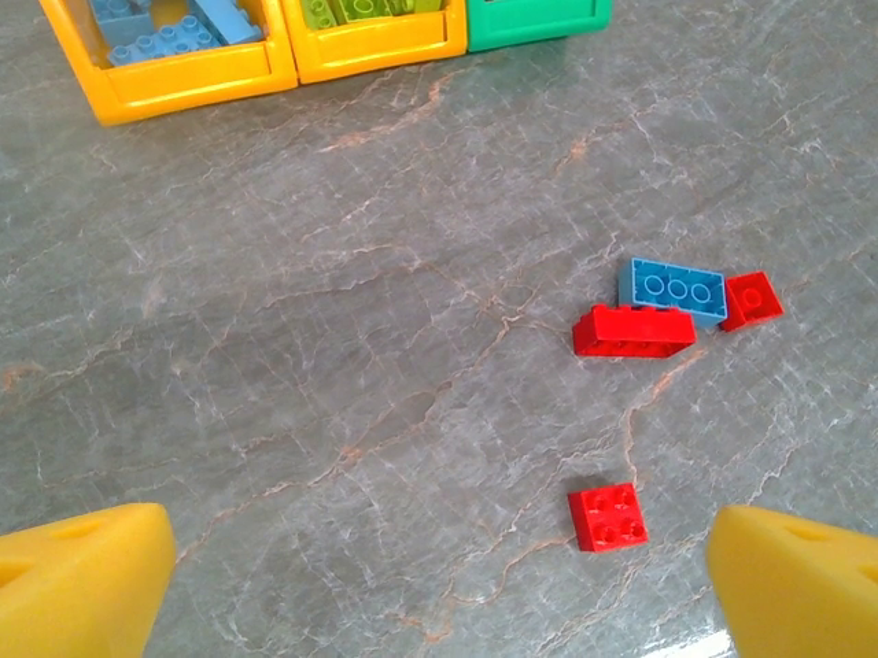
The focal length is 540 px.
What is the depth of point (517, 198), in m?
0.373
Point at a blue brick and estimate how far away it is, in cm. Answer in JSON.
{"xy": [120, 21], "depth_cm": 34.2}
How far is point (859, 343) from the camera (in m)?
0.376
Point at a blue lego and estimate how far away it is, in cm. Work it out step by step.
Location: (648, 281)
Edges: (619, 283), (726, 302)
Span in pixels = √((726 - 619)² + (302 - 283)²) = 109 px
Real span ≈ 6.9 cm
Distance = focal length · real span / span in pixels = 540 · 6.9 / 109 = 34.2 cm
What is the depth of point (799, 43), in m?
0.481
